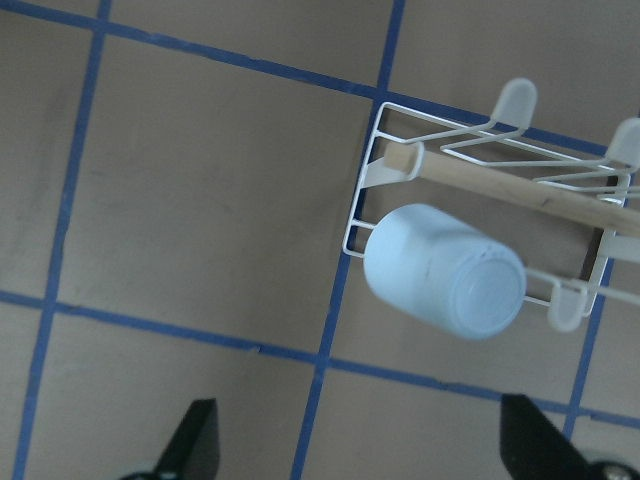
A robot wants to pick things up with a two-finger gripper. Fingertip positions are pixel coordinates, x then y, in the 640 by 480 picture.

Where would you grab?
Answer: [[408, 332], [499, 222]]

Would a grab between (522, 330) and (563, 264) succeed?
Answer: Yes

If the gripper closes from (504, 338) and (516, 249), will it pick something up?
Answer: No

